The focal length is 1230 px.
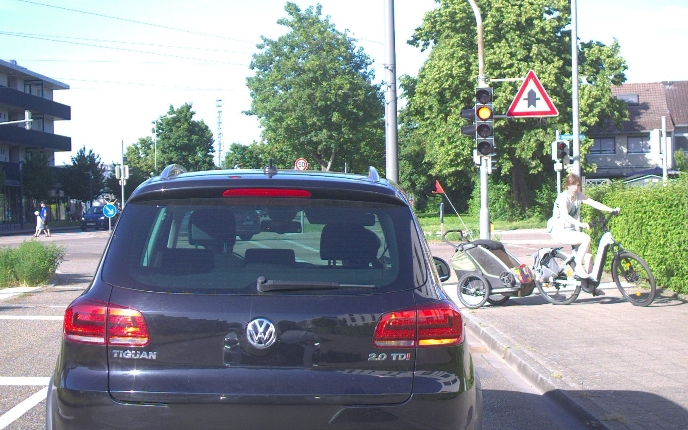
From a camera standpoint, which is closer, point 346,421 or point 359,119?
point 346,421

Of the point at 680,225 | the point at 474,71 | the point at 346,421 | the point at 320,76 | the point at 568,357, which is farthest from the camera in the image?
the point at 320,76

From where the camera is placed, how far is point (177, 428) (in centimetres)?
465

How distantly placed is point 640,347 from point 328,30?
2167 inches

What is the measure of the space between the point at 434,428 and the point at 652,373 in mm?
5888

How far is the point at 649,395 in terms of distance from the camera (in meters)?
9.02

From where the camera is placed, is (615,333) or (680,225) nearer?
(615,333)

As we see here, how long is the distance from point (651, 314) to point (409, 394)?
10.9 m

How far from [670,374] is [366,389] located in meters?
6.00

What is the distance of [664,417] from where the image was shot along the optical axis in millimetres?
8116

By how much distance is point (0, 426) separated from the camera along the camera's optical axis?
27.1 ft

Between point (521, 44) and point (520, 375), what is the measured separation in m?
40.4

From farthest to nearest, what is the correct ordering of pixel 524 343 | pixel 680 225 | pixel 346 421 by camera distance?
pixel 680 225 → pixel 524 343 → pixel 346 421

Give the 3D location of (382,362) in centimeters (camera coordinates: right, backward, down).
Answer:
(16, -473, 58)

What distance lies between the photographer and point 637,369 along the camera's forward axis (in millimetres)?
10437

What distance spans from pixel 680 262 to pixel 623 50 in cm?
3499

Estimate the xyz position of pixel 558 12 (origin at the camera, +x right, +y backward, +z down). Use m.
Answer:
(8.76, -49.69, -7.99)

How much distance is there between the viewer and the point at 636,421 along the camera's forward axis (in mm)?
7952

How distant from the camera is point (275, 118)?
68146 mm

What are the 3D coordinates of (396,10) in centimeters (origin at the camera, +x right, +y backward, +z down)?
(229, -5164, -836)

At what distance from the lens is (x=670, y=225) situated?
18034 mm

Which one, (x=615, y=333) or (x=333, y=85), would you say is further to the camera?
(x=333, y=85)

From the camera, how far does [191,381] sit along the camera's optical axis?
468 centimetres
